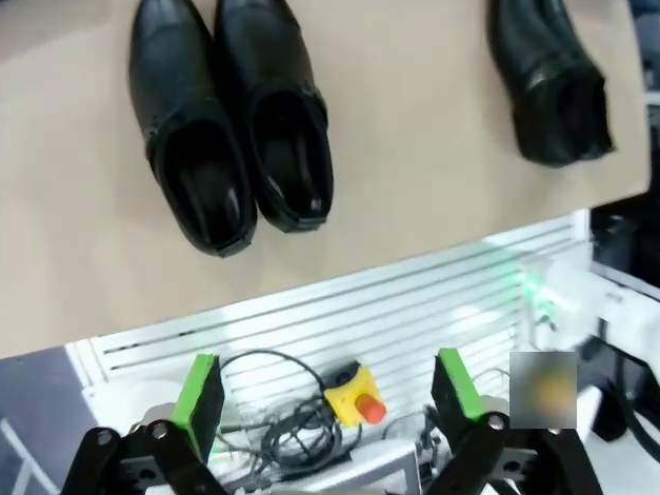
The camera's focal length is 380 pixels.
Prompt: Which is farther from the spot the photo was taken from, the emergency-stop button located at (357,396) or the point at (463,20)? Tell me briefly.
Response: The emergency-stop button located at (357,396), I'd say.

Prompt: Need depth of the point at (552,38) from the camera. Tell me briefly.
Response: Roughly 0.377 m from the viewpoint.

Prompt: Say whether the point at (91,67) sits closer to the lens than the point at (482,203) does. Reply YES or NO.
Response: YES

Prompt: From this vantage point, how far off is the point at (126,159)? Tell me briefly.
Response: Its depth is about 0.333 m.

Prompt: What's the range from the camera to the point at (416,422)? Tell me briefly.
Response: It's 0.699 m away.

Prompt: If I'm looking through this camera, how far away is the point at (40,95)? Tell me briefly.
Response: Depth: 0.286 m.

